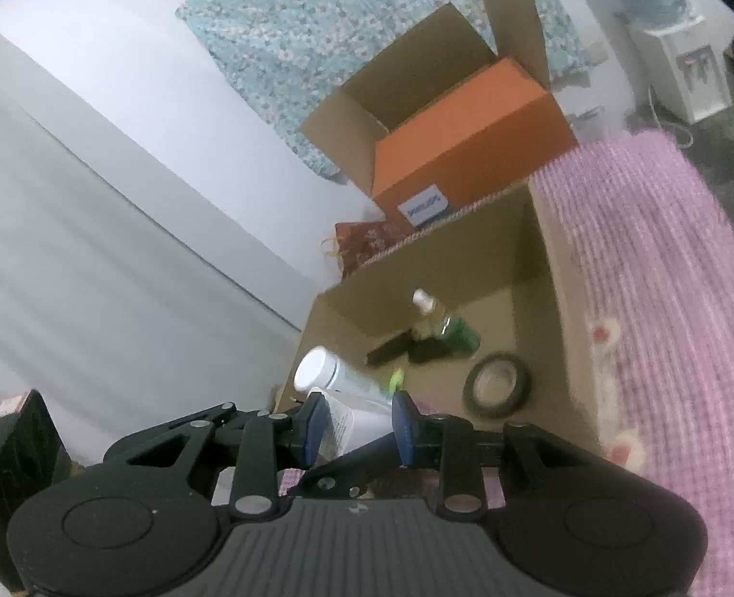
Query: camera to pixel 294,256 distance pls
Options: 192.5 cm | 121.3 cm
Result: 121.3 cm
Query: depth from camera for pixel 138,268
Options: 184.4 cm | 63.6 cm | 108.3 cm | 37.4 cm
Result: 108.3 cm
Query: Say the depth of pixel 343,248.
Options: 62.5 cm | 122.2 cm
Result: 122.2 cm
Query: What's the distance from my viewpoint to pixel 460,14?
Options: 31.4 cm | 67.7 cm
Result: 67.7 cm
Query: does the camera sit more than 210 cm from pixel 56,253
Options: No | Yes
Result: No
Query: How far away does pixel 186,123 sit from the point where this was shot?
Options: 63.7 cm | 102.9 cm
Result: 102.9 cm
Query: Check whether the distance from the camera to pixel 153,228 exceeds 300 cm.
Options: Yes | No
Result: No
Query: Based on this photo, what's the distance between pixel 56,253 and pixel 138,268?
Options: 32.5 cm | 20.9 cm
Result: 32.5 cm
